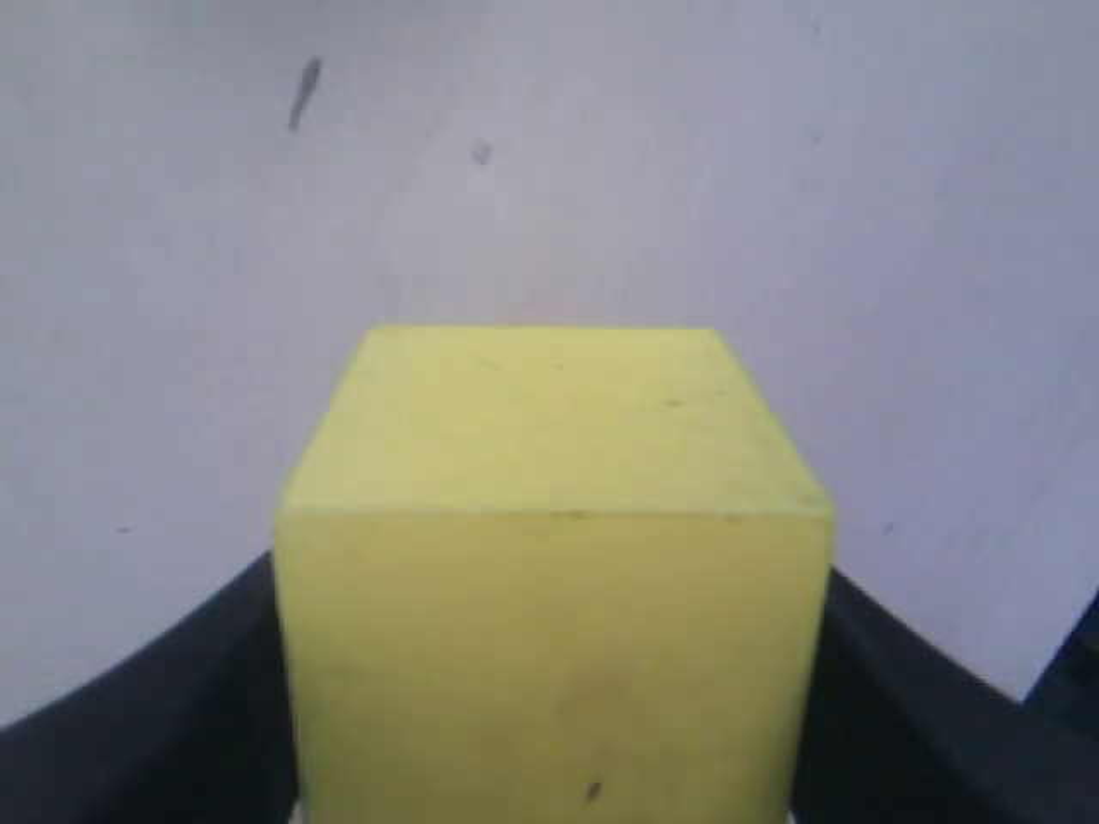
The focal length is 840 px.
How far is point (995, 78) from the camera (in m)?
0.161
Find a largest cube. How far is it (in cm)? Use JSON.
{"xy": [555, 536], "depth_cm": 8.5}
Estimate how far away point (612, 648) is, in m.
0.091
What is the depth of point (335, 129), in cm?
15.7
